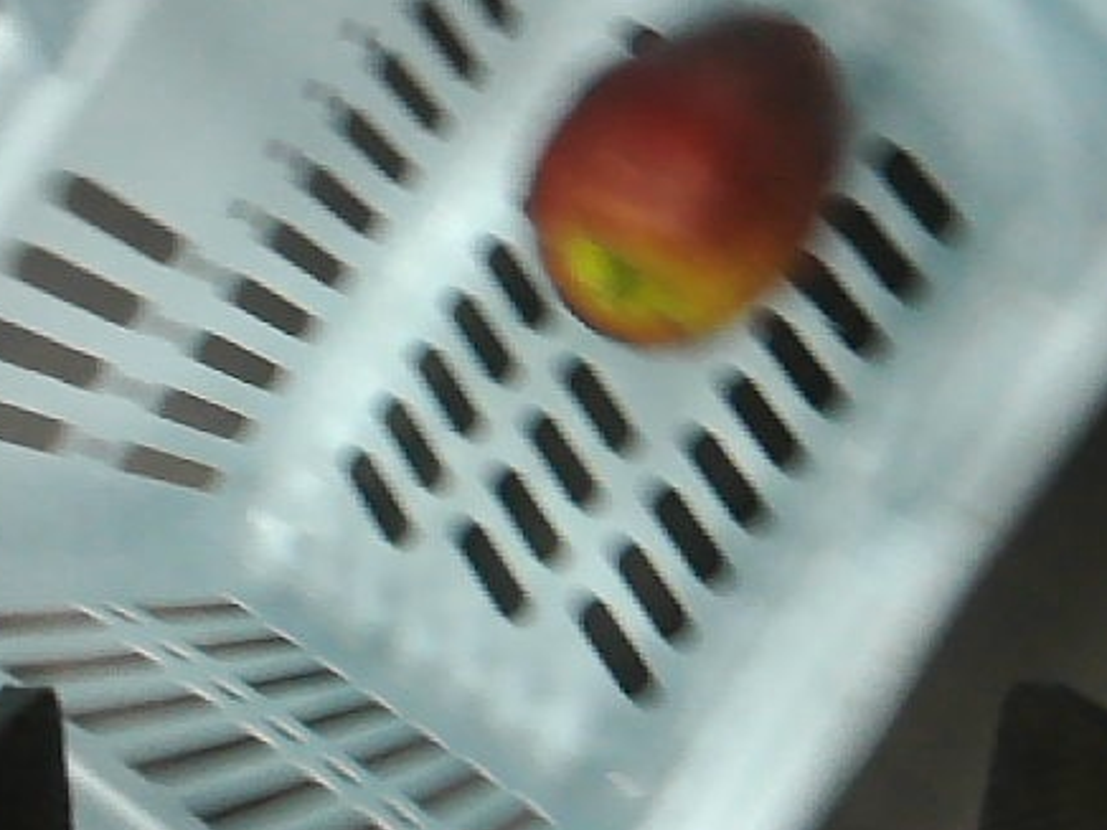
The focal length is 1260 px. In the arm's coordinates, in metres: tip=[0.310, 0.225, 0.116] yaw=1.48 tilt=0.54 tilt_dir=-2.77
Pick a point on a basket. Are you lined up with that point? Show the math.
Basket: at (470, 633)
Spot straight below the gripper: (726, 675)
Error right in the picture ≈ -0.068 m
Error up in the picture ≈ 0.009 m
Picture right, in the arm's axes = (cos(yaw), sin(yaw)) = (cos(1.48), sin(1.48)) = (0.091, 0.996)
Picture up, in the arm's axes = (-sin(yaw), cos(yaw)) = (-0.996, 0.091)
Move = error right × picture right + error up × picture up = -0.068 × (0.091, 0.996) + 0.009 × (-0.996, 0.091) = (-0.015, -0.067) m
Goal = tip + move = (0.310, 0.225) + (-0.015, -0.067) = (0.295, 0.158) m
Distance to move = √((-0.015)² + (-0.067)²) = 0.069 m
Lined up (within 0.02 m)? 0.069 ≥ 0.02, so no
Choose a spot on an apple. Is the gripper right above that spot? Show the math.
Apple: at (686, 173)
Spot straight below the gripper: (726, 675)
Error right in the picture ≈ -0.006 m
Error up in the picture ≈ 0.118 m
Picture right, in the arm's axes = (cos(yaw), sin(yaw)) = (cos(1.48), sin(1.48)) = (0.091, 0.996)
Picture up, in the arm's axes = (-sin(yaw), cos(yaw)) = (-0.996, 0.091)
Move = error right × picture right + error up × picture up = -0.006 × (0.091, 0.996) + 0.118 × (-0.996, 0.091) = (-0.118, 0.005) m
Goal = tip + move = (0.310, 0.225) + (-0.118, 0.005) = (0.192, 0.230) m
Distance to move = √((-0.118)² + 0.005²) = 0.118 m
Lined up (within 0.02 m)? 0.118 ≥ 0.02, so no
